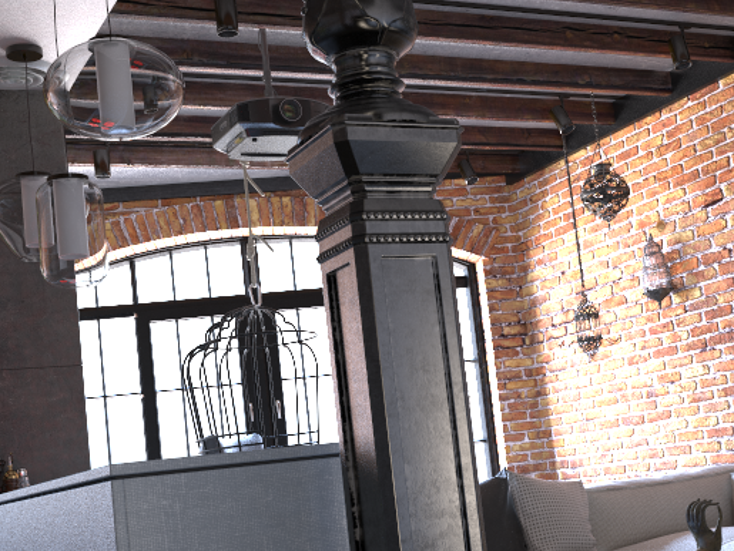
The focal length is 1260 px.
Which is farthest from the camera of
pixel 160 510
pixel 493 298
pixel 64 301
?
pixel 493 298

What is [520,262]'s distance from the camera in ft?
26.3

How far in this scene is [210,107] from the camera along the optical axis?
238 inches

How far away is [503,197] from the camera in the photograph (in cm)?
811

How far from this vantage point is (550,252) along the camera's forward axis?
303 inches

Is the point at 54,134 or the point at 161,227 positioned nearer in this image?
the point at 54,134

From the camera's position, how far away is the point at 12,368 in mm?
4740

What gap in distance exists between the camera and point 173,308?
8016mm

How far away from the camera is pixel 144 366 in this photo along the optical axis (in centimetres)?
792

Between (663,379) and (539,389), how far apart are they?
1.26m

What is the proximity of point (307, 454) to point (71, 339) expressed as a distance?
3030mm

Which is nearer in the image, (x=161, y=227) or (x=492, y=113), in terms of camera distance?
(x=492, y=113)

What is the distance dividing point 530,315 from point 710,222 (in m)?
1.81

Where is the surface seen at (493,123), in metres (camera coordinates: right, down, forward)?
(0.73, -0.87, 7.21)

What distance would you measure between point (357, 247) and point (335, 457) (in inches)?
16.8

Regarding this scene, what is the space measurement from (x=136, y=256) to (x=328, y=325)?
249 inches

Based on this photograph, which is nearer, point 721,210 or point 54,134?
point 54,134

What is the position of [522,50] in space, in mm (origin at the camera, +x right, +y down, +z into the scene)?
(741, -1070, 6017)

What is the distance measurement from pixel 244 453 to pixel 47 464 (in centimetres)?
297

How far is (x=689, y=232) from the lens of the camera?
256 inches

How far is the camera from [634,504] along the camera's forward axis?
5498mm

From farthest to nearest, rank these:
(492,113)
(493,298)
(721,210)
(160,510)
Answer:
1. (493,298)
2. (492,113)
3. (721,210)
4. (160,510)

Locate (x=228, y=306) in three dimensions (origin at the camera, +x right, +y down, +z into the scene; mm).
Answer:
(-865, 200, 8045)
